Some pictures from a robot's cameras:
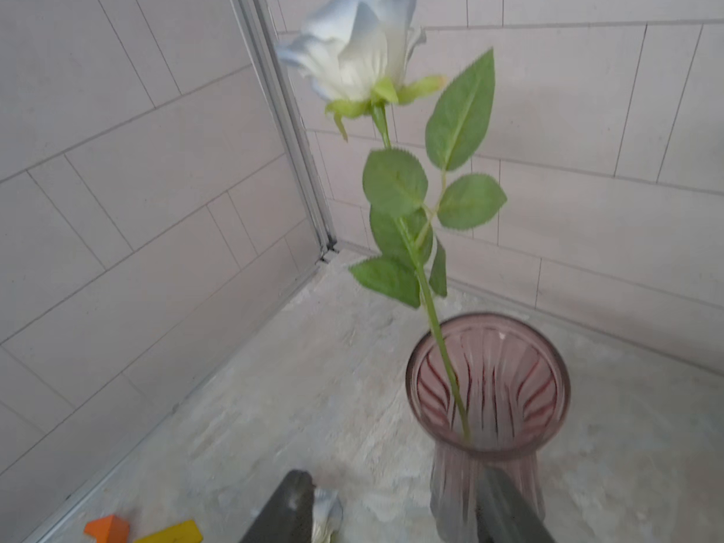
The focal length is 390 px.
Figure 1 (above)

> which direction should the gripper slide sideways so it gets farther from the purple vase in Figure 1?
Left
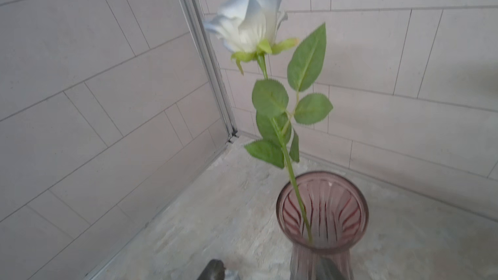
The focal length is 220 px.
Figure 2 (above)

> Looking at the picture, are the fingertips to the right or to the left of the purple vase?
Left
